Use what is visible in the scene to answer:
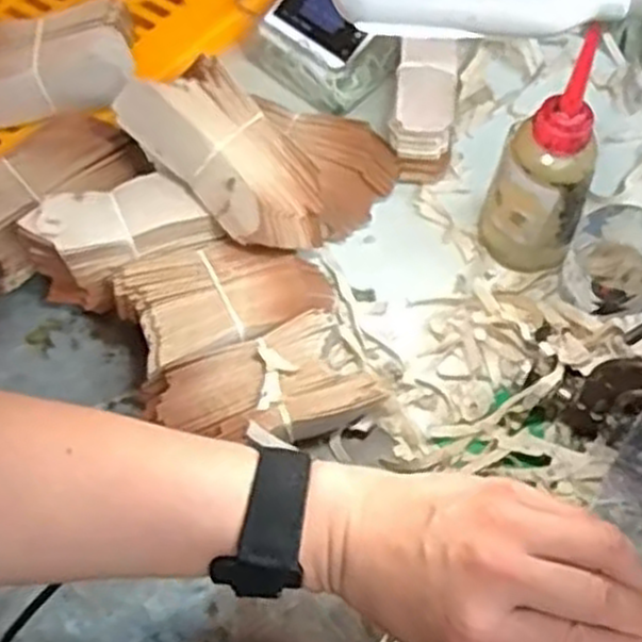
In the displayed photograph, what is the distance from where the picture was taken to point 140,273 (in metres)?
0.522

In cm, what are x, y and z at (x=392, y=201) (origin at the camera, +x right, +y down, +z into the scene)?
(5.2, -8.1, 59.5)

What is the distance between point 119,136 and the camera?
550 mm

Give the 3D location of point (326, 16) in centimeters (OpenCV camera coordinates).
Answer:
(0.7, -21.3, 62.6)

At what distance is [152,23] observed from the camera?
0.664 m

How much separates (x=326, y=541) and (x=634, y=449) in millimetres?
149

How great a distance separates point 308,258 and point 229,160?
97 millimetres

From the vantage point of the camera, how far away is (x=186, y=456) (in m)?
0.333

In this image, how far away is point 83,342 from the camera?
0.553 m

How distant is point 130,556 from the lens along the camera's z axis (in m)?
0.321

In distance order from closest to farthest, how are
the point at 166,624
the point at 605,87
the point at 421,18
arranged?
the point at 421,18
the point at 166,624
the point at 605,87

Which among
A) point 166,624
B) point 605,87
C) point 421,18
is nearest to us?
point 421,18

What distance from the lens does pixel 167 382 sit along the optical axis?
49.4 centimetres

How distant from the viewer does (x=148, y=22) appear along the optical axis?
66.2cm

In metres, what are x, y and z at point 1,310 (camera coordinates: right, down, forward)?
(-0.196, -0.004, 0.559)

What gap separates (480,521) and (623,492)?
89mm

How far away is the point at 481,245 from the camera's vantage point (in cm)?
57.8

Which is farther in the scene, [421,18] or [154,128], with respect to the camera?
[154,128]

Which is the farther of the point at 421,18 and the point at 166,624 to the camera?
the point at 166,624

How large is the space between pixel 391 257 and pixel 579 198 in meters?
0.134

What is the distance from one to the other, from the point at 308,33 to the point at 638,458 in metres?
0.402

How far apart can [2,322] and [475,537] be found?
37.2 centimetres
